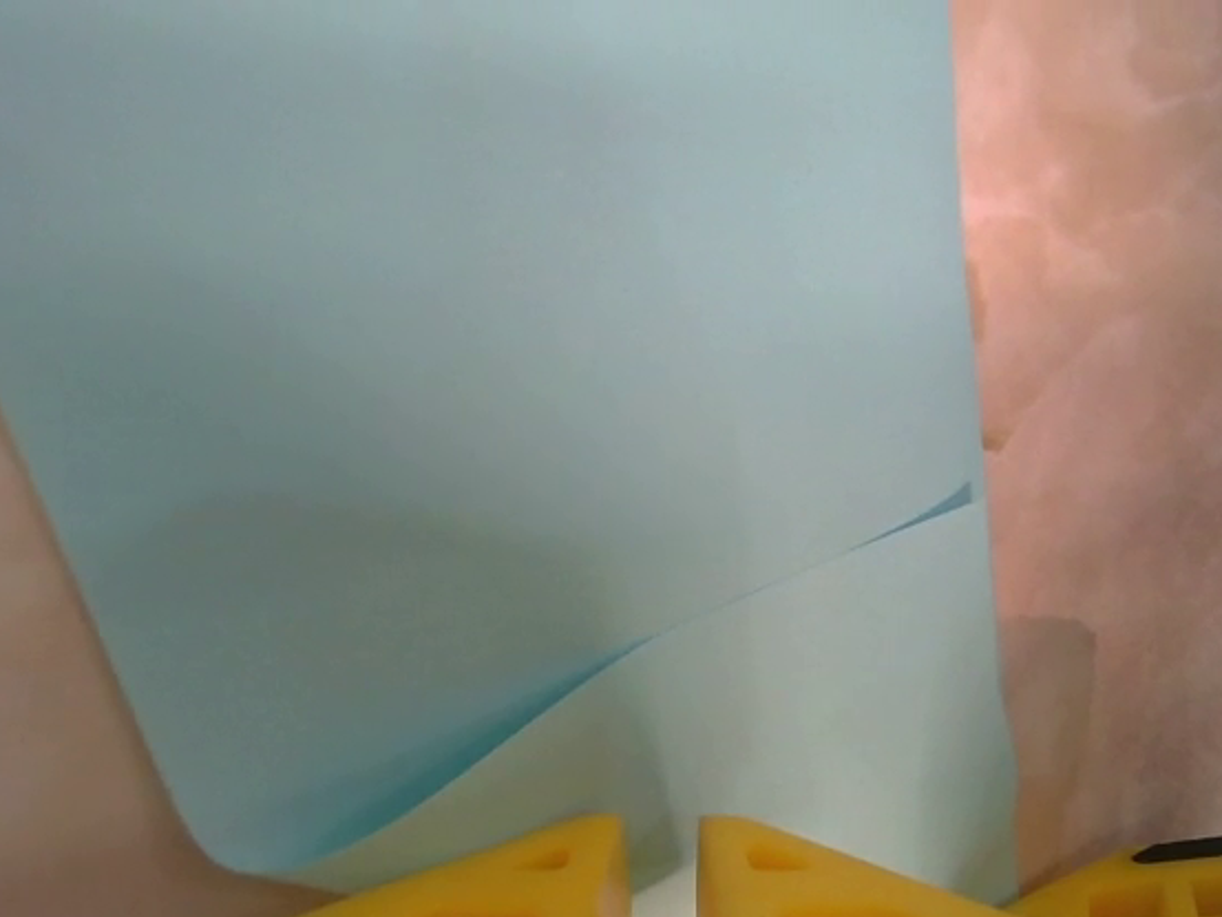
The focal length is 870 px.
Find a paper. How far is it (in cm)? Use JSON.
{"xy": [440, 348], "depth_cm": 7.6}
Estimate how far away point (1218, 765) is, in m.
0.158
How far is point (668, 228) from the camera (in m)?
0.086
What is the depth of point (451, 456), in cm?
7.7
